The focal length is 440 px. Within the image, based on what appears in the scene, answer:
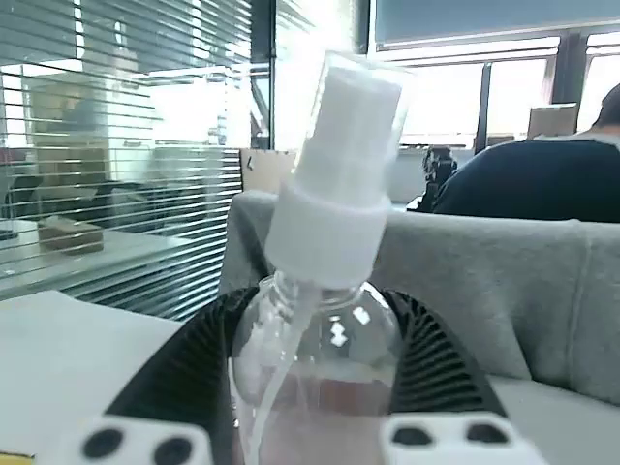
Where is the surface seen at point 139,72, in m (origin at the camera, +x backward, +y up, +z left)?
(-1.100, 0.403, 0.444)

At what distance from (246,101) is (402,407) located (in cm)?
149.1

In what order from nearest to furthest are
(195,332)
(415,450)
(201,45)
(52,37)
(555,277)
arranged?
(415,450), (195,332), (555,277), (52,37), (201,45)

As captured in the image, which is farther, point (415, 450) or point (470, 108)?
point (470, 108)

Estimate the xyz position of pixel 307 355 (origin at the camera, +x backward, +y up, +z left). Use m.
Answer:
(-0.103, -0.029, 0.002)

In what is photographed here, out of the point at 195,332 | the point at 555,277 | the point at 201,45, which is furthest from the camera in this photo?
the point at 201,45

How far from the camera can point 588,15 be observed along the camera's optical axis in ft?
6.704

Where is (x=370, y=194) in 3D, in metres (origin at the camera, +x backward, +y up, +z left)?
(-0.090, 0.008, -0.011)

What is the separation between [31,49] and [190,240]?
1.933ft

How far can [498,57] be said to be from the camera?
228.6cm

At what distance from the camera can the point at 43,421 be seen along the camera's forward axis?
37.3cm

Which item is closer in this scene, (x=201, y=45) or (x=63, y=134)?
(x=63, y=134)

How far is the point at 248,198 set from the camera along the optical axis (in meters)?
0.490

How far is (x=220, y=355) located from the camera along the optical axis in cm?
9.8

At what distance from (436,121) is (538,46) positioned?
59.7 cm

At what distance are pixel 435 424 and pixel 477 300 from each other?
1.134ft

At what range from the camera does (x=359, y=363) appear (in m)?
0.104

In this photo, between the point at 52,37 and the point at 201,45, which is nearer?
the point at 52,37

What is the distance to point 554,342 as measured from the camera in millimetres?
401

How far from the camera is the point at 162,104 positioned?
116.4 centimetres

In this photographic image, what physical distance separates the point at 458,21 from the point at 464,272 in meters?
2.250

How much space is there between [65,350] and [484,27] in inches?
92.99

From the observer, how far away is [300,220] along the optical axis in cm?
9.1
